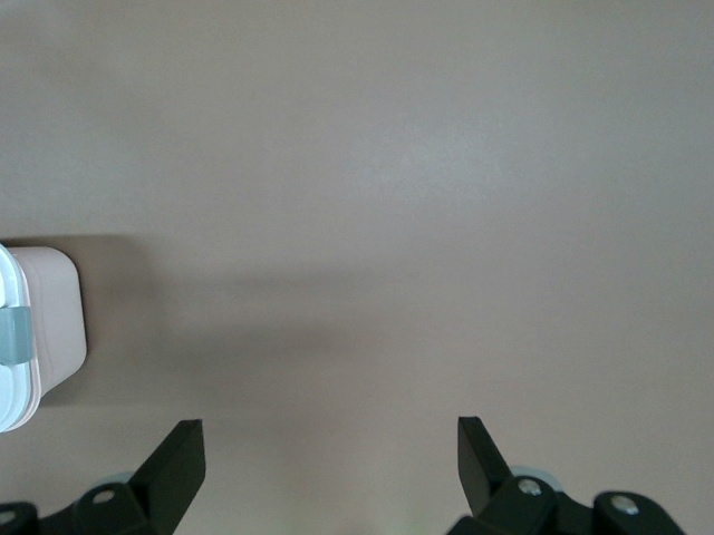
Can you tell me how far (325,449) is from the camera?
66.4cm

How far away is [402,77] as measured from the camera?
0.584 metres

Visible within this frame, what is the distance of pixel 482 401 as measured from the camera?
2.120 feet

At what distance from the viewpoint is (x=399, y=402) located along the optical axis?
0.650 meters

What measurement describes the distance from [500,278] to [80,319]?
2.002ft

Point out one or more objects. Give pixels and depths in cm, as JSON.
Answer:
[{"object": "box", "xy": [45, 324], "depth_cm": 53.5}]

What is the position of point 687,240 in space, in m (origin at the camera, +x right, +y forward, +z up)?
(0.463, 0.603, 0.041)

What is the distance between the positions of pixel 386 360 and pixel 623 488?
0.420 m

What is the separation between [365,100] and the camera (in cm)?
59.0

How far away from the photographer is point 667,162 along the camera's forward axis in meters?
0.589

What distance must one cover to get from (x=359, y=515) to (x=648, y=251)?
1.930ft

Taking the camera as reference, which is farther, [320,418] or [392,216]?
[320,418]

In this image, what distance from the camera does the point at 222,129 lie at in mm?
600

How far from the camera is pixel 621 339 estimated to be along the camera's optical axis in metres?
0.627

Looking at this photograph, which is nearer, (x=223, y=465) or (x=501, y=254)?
(x=501, y=254)

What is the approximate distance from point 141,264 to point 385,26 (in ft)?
1.579

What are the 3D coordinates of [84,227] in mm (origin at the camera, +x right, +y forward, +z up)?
(-402, 625, 60)
